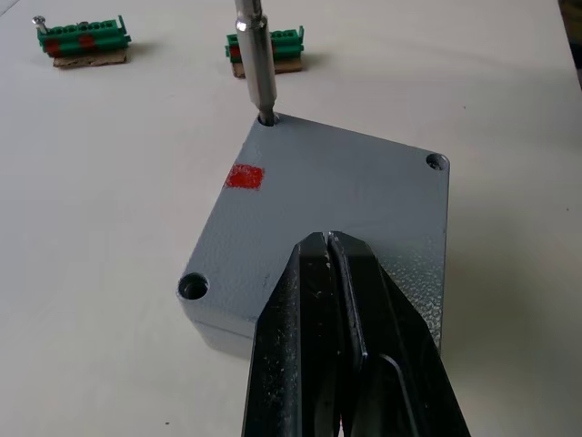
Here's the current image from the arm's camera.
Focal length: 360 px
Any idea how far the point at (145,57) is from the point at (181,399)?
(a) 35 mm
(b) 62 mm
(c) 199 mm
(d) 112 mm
(c)
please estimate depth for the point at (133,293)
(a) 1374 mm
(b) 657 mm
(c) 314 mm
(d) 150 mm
(d)
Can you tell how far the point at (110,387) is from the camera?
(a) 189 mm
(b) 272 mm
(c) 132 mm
(c)
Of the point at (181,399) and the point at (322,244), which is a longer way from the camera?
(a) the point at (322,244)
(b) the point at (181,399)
(b)
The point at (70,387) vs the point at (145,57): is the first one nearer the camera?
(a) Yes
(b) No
(a)
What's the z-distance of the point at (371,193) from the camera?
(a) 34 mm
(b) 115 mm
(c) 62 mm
(b)
